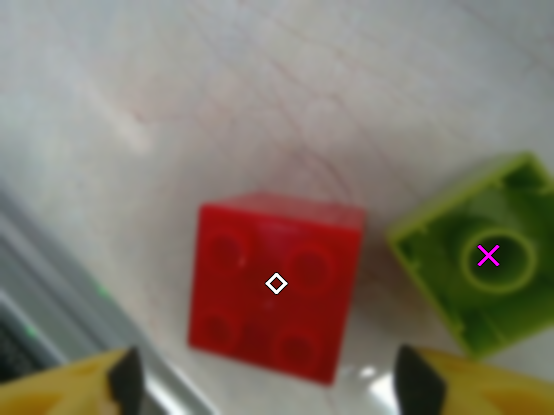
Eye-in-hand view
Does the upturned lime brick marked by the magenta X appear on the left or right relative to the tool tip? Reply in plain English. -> From what I can see, right.
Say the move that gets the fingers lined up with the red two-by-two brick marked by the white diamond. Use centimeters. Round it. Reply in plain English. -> 0 cm to the right and 3 cm up, roughly.
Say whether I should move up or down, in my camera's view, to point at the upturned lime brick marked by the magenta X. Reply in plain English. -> Nudge it up.
